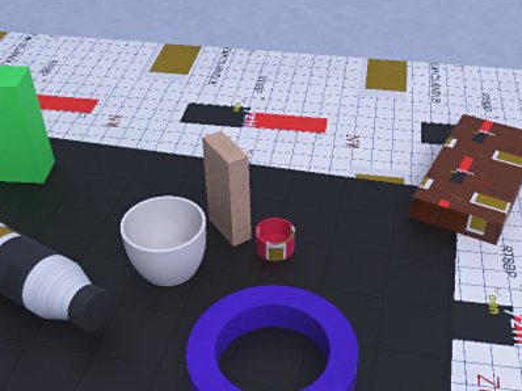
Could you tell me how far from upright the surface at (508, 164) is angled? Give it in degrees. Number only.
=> 90
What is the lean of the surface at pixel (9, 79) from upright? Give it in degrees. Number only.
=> 88
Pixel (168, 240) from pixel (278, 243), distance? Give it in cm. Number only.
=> 9.1
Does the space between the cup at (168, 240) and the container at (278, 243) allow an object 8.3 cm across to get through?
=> Nope.
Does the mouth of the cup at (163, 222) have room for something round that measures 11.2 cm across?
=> Nope.
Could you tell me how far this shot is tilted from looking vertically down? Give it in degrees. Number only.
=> 51
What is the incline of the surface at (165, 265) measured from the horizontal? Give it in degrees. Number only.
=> 84
